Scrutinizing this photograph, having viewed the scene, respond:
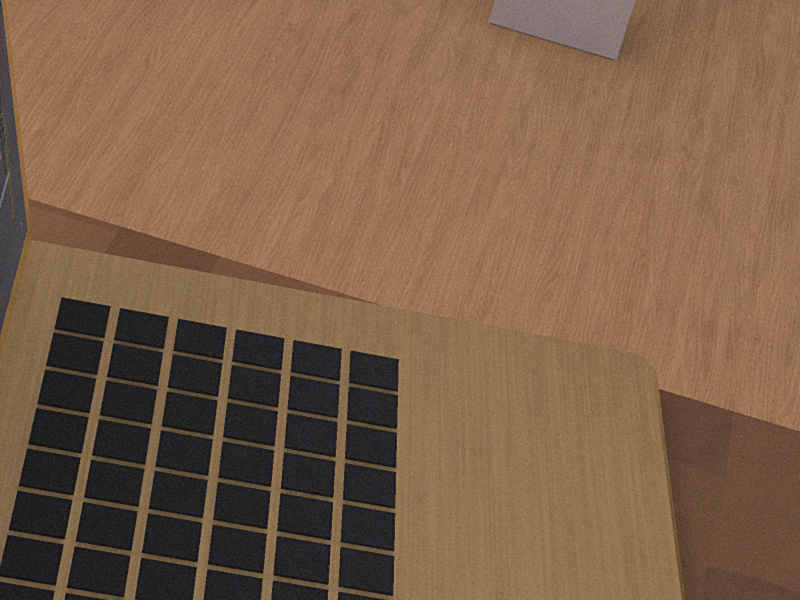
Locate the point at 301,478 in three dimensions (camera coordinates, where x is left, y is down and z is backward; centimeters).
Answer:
(3.0, 5.4, -69.0)

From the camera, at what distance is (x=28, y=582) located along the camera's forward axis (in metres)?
0.631

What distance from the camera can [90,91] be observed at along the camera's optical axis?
2153 mm

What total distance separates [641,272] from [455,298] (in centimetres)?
20.1

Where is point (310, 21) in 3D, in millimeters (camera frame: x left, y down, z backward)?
(92, -286, -2351)

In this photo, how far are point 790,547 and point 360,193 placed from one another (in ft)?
4.593

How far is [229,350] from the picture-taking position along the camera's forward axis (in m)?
0.734

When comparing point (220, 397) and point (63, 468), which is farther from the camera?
point (220, 397)

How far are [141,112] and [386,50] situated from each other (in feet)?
1.018

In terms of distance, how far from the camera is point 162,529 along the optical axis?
2.161ft

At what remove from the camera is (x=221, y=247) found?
199.8 cm

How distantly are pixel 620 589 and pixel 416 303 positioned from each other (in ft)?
4.315

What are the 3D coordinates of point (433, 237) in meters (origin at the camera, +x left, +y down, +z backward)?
(-0.030, -0.057, -2.083)

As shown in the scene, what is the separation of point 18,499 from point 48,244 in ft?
0.419

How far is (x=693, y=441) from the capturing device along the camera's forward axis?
2.525 feet

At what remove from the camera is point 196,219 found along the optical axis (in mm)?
2023

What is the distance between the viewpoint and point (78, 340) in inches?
28.33

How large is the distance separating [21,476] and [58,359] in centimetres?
5.7

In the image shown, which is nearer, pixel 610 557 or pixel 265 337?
pixel 610 557

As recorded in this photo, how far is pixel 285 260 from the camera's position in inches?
78.87
